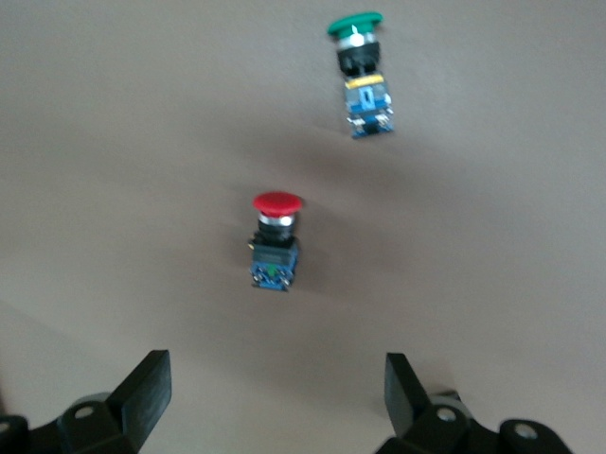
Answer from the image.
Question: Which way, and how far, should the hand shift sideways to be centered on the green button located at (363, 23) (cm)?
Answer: right: 4.9 centimetres

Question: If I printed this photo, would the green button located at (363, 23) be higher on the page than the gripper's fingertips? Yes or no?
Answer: yes

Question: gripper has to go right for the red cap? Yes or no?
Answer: no

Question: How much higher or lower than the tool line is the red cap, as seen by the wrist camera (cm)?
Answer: up: 6.4 centimetres

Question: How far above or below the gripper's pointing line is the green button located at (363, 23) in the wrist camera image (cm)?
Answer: up: 18.4 centimetres

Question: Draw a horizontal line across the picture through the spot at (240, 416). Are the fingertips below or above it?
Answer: above

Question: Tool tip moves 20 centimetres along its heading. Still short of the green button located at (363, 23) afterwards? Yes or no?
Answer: no

